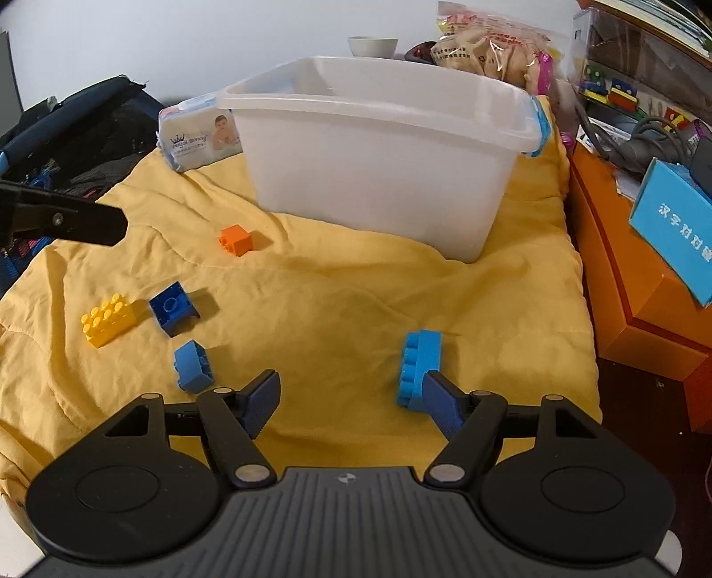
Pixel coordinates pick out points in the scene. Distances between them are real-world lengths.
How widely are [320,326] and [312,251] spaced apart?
0.082 meters

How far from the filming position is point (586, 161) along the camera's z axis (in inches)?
12.54

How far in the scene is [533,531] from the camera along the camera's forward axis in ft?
0.124

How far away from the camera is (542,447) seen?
0.195 ft

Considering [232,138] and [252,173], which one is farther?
[232,138]

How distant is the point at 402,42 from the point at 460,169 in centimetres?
59.6

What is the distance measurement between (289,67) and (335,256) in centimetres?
23.3

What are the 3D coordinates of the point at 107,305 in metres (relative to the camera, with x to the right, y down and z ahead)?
(-0.202, 0.005, 0.219)

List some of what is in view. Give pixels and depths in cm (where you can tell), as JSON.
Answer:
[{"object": "dark bag", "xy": [80, 129]}, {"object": "white plastic bin", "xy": [378, 147], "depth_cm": 22.5}]

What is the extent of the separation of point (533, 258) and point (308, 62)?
333mm

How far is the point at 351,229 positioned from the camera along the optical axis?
0.301 metres

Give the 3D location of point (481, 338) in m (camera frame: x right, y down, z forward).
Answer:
(0.091, 0.027, 0.223)

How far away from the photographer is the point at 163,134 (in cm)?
34.8

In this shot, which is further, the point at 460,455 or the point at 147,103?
the point at 147,103

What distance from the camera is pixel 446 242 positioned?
0.898 ft

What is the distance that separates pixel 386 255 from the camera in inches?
10.90

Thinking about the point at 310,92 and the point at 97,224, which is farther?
the point at 310,92

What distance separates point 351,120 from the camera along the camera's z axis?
0.213 meters
